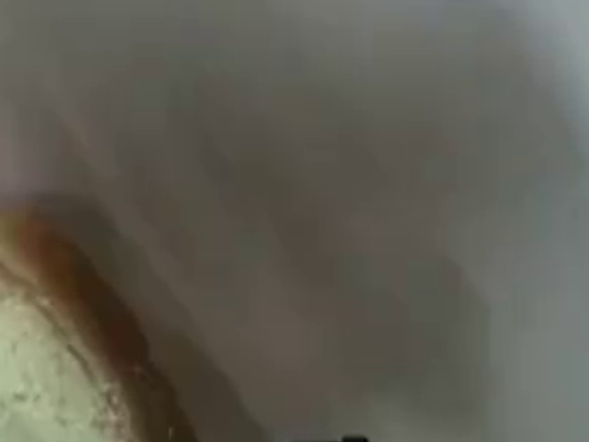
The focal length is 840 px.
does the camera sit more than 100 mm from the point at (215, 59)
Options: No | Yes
Yes
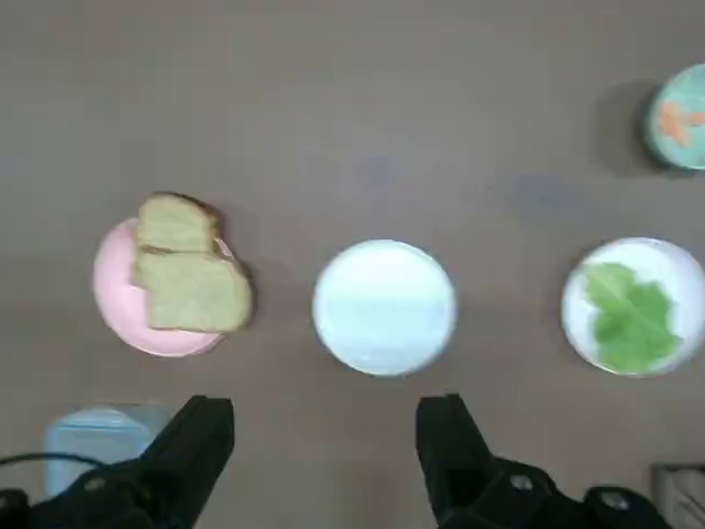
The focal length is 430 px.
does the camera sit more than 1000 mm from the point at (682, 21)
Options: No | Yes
No
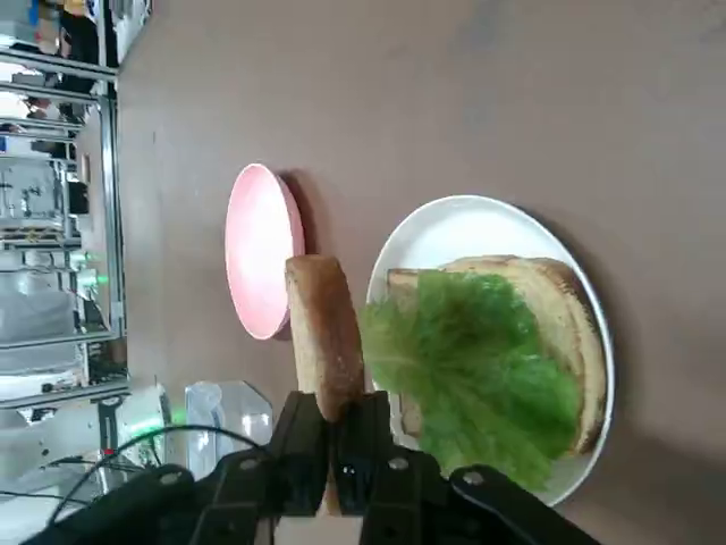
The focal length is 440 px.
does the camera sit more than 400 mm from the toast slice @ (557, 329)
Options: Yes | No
No
